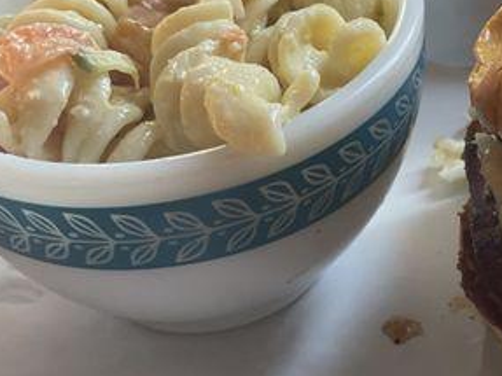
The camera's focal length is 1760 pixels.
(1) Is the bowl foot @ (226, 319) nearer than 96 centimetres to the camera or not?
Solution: Yes
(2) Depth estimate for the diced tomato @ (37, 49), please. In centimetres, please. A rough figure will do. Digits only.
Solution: 40
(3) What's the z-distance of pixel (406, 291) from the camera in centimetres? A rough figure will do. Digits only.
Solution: 45
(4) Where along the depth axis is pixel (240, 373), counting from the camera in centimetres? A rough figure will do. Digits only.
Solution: 43
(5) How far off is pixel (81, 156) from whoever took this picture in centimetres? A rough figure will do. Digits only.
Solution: 40
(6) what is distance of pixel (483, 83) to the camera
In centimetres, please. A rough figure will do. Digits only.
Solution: 40
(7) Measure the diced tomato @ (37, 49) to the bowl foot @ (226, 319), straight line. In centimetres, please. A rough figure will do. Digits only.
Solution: 8
